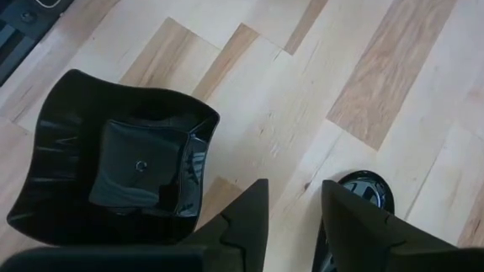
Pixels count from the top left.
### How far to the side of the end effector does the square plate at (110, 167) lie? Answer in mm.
left: 111mm

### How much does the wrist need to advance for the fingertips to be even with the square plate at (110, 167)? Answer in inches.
2.3in

